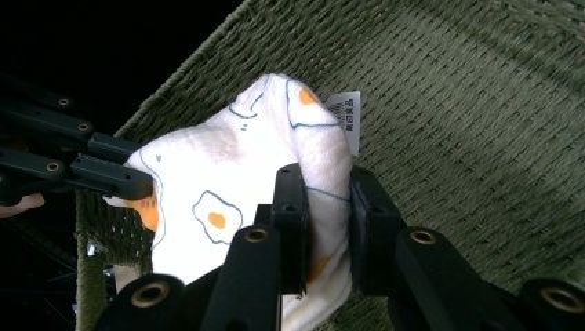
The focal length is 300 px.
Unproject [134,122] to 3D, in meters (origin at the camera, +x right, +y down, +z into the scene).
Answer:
(-0.138, -0.038, 0.261)

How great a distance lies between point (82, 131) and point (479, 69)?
0.289 m

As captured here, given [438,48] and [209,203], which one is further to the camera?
[438,48]

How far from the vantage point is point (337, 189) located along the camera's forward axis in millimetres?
90

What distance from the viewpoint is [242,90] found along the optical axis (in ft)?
0.945

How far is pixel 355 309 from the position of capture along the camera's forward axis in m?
0.217

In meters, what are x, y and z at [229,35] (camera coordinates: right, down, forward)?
(-0.052, -0.108, 0.247)

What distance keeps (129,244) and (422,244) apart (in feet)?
0.886

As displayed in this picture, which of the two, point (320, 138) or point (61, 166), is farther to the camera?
point (61, 166)

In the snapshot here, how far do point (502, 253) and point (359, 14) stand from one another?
0.774 feet

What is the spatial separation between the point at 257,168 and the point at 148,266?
0.649 ft

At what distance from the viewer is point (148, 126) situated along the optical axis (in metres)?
0.270

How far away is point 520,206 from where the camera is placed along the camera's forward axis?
0.192 metres

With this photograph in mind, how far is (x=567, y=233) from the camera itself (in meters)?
0.176

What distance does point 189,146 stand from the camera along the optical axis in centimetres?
15.8

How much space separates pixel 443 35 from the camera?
0.268 meters

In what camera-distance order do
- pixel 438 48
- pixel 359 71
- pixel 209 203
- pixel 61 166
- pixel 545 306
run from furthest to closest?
pixel 359 71, pixel 438 48, pixel 61 166, pixel 209 203, pixel 545 306
